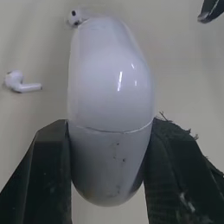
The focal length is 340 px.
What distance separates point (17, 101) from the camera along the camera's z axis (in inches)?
9.98

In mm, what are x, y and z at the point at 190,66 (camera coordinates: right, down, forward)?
(69, -41, 311)

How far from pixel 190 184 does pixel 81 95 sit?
29mm

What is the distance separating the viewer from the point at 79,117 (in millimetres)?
76

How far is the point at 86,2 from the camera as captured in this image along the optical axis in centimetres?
37.0

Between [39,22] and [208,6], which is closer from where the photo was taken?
[208,6]

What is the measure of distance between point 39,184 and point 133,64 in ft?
0.106

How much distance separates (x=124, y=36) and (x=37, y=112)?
174mm

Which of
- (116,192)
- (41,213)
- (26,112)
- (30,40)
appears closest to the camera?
(41,213)

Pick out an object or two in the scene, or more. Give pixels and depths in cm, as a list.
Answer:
- earbud case (109, 108): 7.3 cm

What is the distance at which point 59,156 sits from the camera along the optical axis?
0.071 m

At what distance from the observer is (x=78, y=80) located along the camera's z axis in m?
0.075

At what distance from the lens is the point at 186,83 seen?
0.964ft

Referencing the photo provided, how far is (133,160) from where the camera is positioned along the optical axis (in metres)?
0.080

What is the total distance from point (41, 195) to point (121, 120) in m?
0.023

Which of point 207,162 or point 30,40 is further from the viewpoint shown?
point 30,40

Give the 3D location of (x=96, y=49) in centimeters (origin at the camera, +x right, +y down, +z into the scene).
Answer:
(-0.4, -1.4, 7.8)

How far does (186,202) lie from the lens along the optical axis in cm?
6.5
